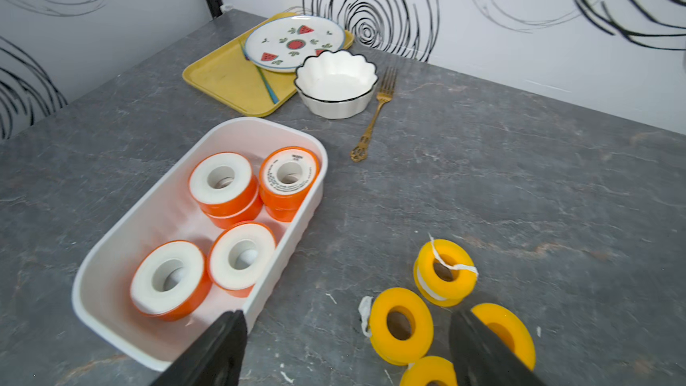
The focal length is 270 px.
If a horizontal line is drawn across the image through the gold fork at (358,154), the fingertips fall below it.
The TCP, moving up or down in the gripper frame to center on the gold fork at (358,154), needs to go 70 mm down.
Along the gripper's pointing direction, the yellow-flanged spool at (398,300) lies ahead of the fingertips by 117 mm.
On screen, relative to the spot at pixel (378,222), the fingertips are lower.
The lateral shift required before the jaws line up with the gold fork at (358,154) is 15 mm to the right.
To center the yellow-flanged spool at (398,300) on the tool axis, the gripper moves 49 mm to the right and 132 mm down.
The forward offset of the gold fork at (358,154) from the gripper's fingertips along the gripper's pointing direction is 303 mm.
